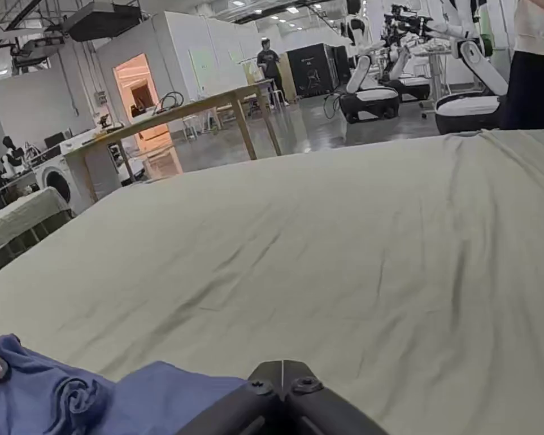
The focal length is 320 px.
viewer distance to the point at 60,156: 96 in
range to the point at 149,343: 15 in
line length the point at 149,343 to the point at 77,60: 331 in
